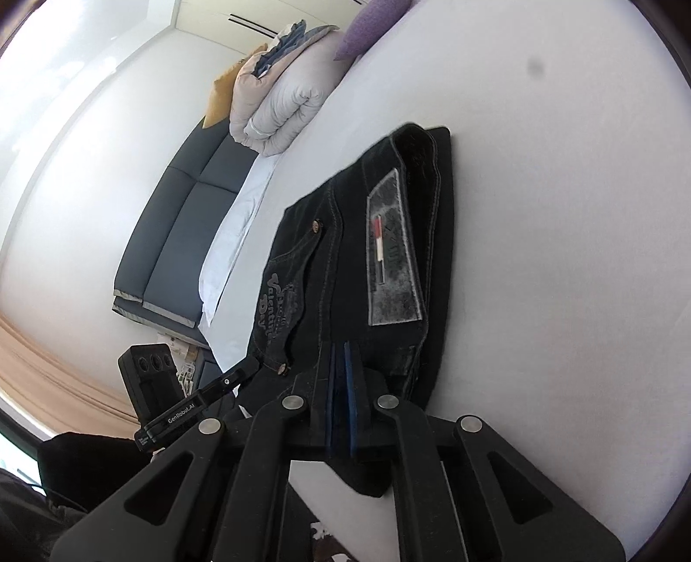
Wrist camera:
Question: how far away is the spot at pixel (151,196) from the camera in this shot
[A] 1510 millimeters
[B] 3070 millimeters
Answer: [A] 1510 millimeters

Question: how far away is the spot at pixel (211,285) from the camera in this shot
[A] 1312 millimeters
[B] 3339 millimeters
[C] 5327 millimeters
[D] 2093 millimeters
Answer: [A] 1312 millimeters

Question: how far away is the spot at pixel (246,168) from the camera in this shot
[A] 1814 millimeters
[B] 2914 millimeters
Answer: [A] 1814 millimeters

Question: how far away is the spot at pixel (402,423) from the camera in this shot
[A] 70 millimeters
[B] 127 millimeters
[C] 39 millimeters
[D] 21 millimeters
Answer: [A] 70 millimeters

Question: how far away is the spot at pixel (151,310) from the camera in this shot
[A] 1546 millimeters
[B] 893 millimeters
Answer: [A] 1546 millimeters

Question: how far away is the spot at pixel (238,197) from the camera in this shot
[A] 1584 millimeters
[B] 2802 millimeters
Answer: [A] 1584 millimeters

